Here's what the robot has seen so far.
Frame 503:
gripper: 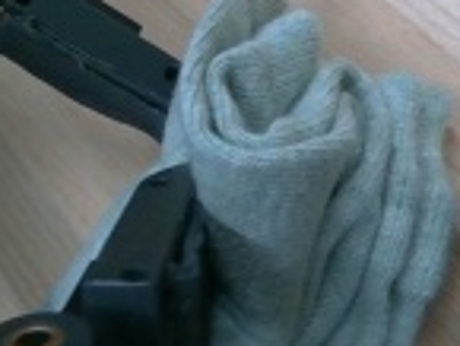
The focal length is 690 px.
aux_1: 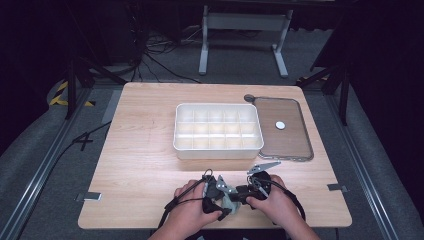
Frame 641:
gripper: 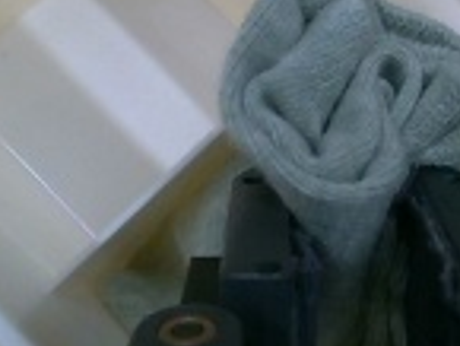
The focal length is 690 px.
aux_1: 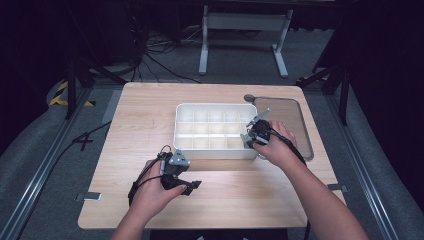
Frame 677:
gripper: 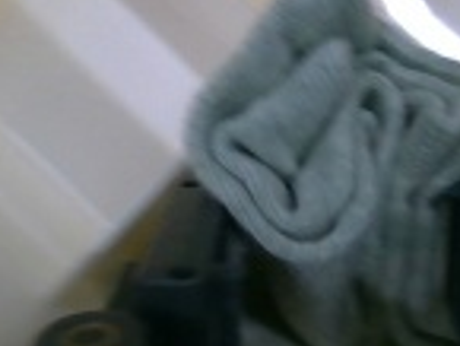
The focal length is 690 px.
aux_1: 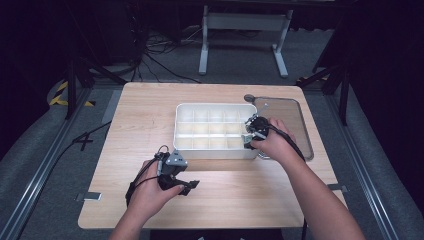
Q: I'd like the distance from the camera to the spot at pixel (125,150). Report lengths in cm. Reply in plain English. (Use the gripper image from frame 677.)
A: The spot at pixel (125,150) lies at roughly 15.0 cm from the camera.
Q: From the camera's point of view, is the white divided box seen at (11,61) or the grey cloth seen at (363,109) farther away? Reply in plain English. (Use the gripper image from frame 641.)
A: Of the grey cloth seen at (363,109) and the white divided box seen at (11,61), the camera is farther from the white divided box.
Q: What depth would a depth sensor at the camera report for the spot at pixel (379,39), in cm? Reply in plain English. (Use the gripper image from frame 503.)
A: Relative to the camera, the spot at pixel (379,39) sits at a depth of 13.0 cm.
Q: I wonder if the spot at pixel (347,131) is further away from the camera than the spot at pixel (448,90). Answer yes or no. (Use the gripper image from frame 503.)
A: No.
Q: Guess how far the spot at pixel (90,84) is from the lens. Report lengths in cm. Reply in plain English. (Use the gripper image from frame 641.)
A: The camera is separated from the spot at pixel (90,84) by 15.7 cm.
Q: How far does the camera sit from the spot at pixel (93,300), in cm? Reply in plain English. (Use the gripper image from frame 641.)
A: The range from the camera to the spot at pixel (93,300) is 15.1 cm.
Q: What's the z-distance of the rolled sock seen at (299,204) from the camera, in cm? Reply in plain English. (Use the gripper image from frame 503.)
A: The rolled sock seen at (299,204) sits 8.7 cm from the camera.
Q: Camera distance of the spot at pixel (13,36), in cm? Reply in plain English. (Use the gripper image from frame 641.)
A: The image puts the spot at pixel (13,36) at a depth of 15.8 cm.
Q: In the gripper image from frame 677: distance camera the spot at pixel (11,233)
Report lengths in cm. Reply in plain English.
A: In camera coordinates, the spot at pixel (11,233) has a depth of 15.0 cm.
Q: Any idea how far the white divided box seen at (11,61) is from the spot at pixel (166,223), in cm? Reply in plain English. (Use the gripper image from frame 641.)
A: The 3D distance between the white divided box seen at (11,61) and the spot at pixel (166,223) comes to 5.3 cm.
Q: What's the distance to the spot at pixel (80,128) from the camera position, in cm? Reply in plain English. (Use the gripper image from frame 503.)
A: The range from the camera to the spot at pixel (80,128) is 16.0 cm.
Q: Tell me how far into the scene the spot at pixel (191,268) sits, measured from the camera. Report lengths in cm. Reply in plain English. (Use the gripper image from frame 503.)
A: The range from the camera to the spot at pixel (191,268) is 7.5 cm.
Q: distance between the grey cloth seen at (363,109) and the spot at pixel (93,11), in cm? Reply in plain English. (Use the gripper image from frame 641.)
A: Straight-line distance, the grey cloth seen at (363,109) to the spot at pixel (93,11): 8.8 cm.
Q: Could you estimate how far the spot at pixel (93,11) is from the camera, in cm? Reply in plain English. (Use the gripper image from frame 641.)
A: From where the picture was taken, the spot at pixel (93,11) is about 16.0 cm away.
